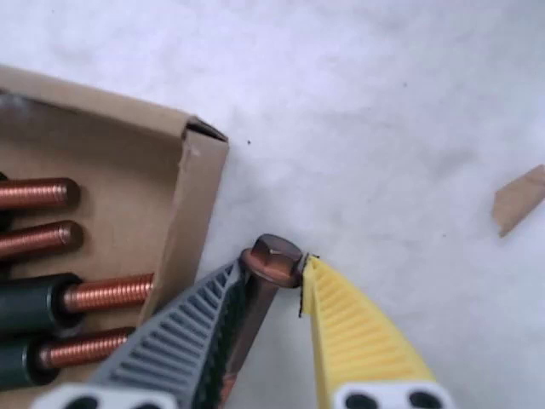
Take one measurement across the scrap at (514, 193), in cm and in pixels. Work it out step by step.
True size: about 1.3 cm
Edge pixels: (506, 183), (531, 211)
Size in the image = sqrt((531 - 506)^2 + (211 - 183)^2) = 38 px
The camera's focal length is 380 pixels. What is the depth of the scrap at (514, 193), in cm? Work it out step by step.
Distance = focal length * true size / size in the image = 380 * 1.3 / 38 = 13.0 cm
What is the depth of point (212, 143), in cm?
12.1
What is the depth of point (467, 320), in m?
0.140
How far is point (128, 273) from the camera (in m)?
0.158
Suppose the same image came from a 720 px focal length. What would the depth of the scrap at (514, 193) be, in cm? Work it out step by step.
Distance = focal length * true size / size in the image = 720 * 1.3 / 38 = 24.6 cm
